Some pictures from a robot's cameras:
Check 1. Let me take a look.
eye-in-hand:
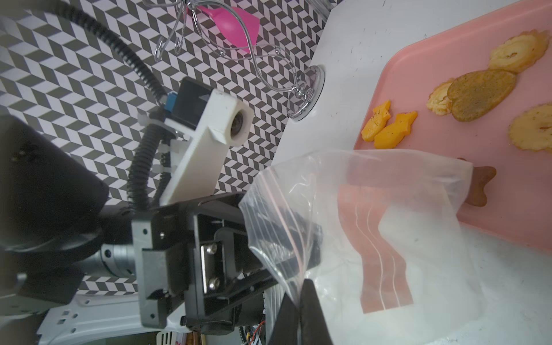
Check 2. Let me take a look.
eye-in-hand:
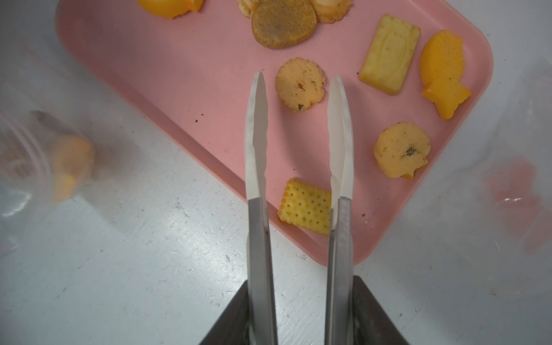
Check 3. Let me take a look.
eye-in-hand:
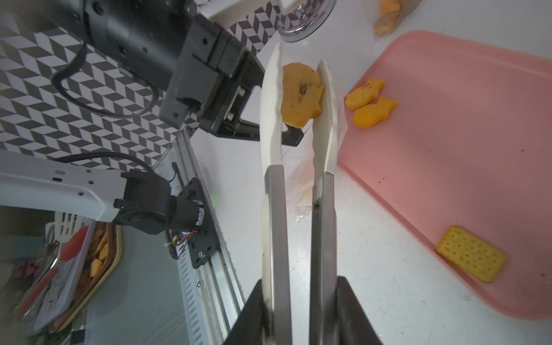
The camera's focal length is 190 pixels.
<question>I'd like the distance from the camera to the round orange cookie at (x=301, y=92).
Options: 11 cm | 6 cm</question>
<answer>11 cm</answer>
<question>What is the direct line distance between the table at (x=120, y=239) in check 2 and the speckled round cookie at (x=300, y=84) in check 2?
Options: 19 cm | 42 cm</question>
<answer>19 cm</answer>
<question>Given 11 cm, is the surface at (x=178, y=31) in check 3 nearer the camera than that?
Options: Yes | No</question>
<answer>No</answer>
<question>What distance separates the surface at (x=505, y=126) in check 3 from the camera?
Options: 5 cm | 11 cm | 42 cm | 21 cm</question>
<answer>21 cm</answer>
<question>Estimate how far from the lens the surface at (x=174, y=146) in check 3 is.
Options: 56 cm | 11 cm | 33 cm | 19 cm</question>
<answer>56 cm</answer>
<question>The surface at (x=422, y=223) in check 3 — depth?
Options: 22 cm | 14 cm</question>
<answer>22 cm</answer>
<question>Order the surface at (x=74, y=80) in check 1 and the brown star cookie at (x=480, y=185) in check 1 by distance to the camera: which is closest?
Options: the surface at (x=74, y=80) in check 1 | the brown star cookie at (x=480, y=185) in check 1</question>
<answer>the brown star cookie at (x=480, y=185) in check 1</answer>
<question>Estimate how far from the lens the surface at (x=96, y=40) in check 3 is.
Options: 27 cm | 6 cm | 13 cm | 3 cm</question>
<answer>13 cm</answer>
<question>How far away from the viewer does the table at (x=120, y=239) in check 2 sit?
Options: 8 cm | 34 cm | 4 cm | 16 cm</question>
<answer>16 cm</answer>
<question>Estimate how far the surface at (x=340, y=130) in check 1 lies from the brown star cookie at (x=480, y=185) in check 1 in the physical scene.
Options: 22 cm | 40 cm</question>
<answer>22 cm</answer>
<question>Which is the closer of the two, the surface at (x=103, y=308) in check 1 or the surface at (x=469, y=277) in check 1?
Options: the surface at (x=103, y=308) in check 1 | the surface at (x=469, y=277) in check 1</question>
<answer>the surface at (x=469, y=277) in check 1</answer>
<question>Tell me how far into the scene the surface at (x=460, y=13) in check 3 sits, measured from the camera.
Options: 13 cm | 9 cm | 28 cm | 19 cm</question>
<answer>28 cm</answer>
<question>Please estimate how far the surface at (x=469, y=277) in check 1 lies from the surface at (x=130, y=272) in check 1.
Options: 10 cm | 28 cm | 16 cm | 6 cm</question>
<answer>28 cm</answer>
